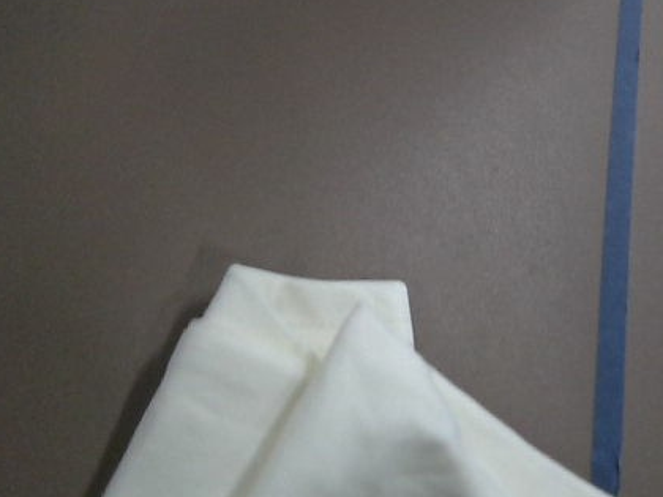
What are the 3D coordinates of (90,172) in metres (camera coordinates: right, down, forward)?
(-0.061, -0.019, 0.190)

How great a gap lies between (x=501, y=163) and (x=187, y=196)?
98mm

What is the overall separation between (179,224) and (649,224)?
0.152 m

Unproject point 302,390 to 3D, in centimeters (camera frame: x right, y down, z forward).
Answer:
(-0.7, 3.4, 18.1)

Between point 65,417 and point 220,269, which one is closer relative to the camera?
point 65,417

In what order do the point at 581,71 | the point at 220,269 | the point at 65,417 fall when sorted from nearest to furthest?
the point at 65,417
the point at 220,269
the point at 581,71

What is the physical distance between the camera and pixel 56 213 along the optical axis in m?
0.184

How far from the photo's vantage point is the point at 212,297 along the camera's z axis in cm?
18.8

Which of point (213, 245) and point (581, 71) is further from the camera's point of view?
point (581, 71)

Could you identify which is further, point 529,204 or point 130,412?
point 529,204

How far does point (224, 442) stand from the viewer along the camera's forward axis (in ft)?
0.565

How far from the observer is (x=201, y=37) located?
0.213m

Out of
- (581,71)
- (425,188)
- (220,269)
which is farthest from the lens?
(581,71)

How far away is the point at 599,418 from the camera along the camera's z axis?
0.208 metres

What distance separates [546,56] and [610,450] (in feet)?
0.435

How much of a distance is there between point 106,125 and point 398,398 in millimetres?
103

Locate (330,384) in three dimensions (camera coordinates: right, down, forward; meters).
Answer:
(0.000, 0.032, 0.178)

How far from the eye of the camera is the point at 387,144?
0.219m

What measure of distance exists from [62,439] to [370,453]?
0.069m

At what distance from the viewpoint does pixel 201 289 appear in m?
0.188

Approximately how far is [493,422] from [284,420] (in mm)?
56

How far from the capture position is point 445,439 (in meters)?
0.179

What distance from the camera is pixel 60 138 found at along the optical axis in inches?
7.51
